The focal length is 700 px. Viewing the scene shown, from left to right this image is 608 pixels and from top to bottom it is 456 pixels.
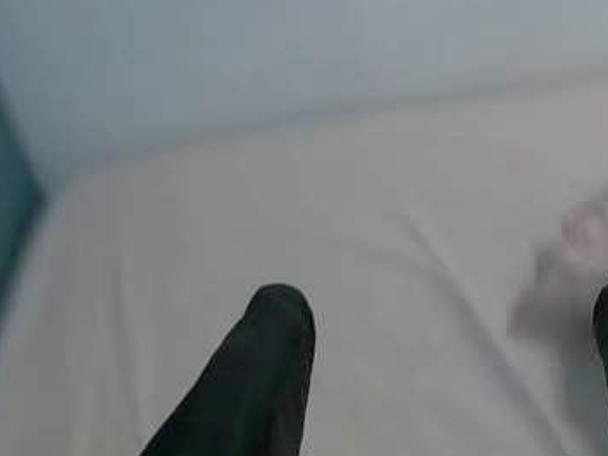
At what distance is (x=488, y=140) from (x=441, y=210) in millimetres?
152

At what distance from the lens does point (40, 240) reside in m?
0.722

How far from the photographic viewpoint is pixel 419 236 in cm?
65.9

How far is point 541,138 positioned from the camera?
780mm

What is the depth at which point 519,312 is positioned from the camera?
1.789ft

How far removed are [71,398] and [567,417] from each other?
365 millimetres

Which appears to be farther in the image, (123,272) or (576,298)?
(123,272)

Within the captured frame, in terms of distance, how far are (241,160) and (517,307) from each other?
0.423m

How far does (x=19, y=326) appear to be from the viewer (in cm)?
60.5

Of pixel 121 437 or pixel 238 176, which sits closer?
pixel 121 437

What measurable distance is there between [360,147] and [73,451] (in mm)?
473

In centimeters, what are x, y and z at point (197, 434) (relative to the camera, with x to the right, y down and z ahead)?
(-1.0, 2.0, 7.1)

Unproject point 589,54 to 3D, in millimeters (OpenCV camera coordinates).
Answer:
(348, -213, 817)

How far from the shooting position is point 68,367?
1.916 feet

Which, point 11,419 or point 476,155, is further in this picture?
point 476,155

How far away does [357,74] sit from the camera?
0.830 m

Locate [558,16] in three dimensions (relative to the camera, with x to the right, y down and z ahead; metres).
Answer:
(0.300, -0.251, 0.795)

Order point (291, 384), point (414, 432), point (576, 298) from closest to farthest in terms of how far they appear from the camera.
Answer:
point (291, 384) < point (414, 432) < point (576, 298)

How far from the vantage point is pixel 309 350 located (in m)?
0.102

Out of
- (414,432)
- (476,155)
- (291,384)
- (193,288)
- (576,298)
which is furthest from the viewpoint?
(476,155)

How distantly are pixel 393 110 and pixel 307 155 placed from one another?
11.8 centimetres

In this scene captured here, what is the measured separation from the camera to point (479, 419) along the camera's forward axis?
465 millimetres
